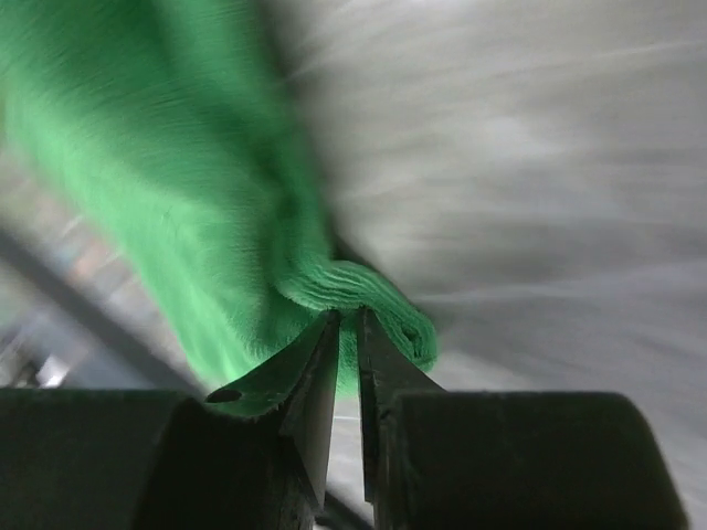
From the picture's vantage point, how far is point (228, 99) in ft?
0.416

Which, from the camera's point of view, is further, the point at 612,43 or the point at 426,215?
the point at 426,215

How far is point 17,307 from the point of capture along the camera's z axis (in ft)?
1.874

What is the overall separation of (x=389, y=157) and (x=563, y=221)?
44 mm

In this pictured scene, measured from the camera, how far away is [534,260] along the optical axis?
107 millimetres

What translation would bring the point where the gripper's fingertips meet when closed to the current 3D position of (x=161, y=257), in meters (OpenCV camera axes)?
(-0.088, -0.021, 0.052)

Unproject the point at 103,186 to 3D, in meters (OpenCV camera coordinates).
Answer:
(-0.110, -0.033, 0.183)

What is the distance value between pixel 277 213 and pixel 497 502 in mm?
125

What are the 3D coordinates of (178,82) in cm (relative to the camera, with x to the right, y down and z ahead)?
(-5.6, -5.5, 13.2)

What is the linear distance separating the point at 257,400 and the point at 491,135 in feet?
0.231

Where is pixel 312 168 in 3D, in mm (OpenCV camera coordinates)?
(-15, -28, 128)

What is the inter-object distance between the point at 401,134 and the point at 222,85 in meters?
0.057

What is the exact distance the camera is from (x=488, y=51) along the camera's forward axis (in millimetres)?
82

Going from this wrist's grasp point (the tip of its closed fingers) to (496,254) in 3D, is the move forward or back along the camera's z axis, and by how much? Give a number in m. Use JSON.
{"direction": "back", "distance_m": 0.037}

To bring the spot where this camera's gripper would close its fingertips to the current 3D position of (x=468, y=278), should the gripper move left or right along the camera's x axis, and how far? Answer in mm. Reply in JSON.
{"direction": "right", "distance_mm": 35}

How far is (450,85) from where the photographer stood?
0.295ft

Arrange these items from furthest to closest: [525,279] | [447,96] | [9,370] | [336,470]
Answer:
[9,370] > [336,470] > [525,279] > [447,96]

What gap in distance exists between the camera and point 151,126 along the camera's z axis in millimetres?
145

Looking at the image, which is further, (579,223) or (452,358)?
(452,358)

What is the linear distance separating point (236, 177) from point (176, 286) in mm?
93

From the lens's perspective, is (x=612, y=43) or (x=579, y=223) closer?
(x=612, y=43)

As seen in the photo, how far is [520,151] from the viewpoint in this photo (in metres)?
0.091

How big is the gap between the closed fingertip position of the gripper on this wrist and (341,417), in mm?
107

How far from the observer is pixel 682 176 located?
3.10 inches

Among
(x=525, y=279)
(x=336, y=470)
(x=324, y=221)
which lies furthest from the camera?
(x=336, y=470)

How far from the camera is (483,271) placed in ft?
0.388

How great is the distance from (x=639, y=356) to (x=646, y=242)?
3.6 centimetres
